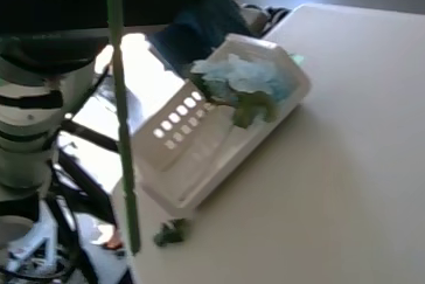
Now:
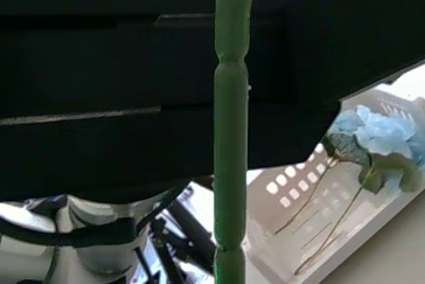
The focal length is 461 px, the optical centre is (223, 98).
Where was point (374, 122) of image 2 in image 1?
[241, 67]
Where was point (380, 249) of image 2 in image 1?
[249, 170]
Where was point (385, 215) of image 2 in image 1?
[253, 143]
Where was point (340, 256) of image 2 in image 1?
[217, 179]
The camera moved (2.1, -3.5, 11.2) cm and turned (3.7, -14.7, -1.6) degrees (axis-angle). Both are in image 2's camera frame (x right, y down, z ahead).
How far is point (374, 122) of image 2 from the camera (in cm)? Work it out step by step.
In image 1: (241, 67)
Lens distortion: small
With the camera's turn undone = (241, 67) rotated by (-3.7, 14.7, 1.6) degrees = (364, 99)
Parallax in y = 99 - 122 = -23 px
Pixels from centre = 99 - 98 = 1 px
Depth = (focal length * move down - pixels from centre * move ahead) / parallax = (461 * (-3.5) - 1 * 11.2) / (-23) = (-1613.5 - 11.2) / (-23) = -1624.7 / (-23) = 70.6 cm
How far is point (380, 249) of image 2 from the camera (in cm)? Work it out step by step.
In image 1: (249, 170)
Lens distortion: small
With the camera's turn undone = (249, 170) rotated by (-3.7, 14.7, 1.6) degrees = (371, 208)
Parallax in y = 208 - 249 = -41 px
Pixels from centre = 208 - 98 = 110 px
Depth = (focal length * move down - pixels from centre * move ahead) / parallax = (461 * (-3.5) - 110 * 11.2) / (-41) = (-1613.5 - 1232) / (-41) = -2845.5 / (-41) = 69.4 cm
